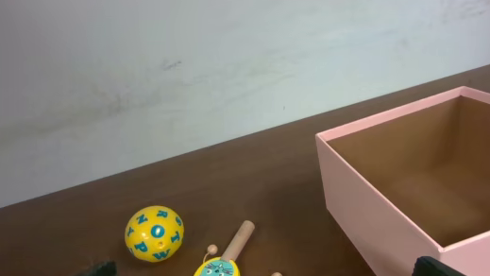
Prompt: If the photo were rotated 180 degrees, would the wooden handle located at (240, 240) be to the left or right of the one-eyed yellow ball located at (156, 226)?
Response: left

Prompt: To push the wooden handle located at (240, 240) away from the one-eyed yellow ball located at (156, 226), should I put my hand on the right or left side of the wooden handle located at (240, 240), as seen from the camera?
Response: left

